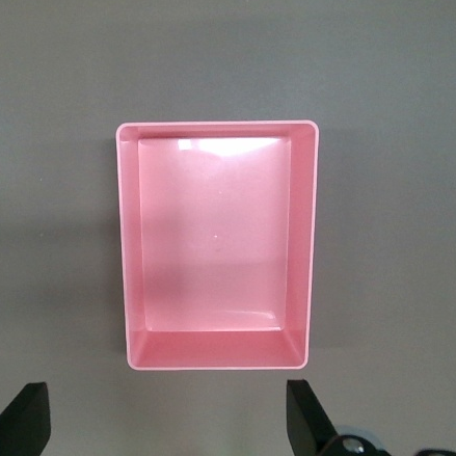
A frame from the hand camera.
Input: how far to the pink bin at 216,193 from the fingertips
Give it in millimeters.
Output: 445
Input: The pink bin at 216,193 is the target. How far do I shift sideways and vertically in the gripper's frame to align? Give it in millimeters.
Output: right by 47 / up by 80
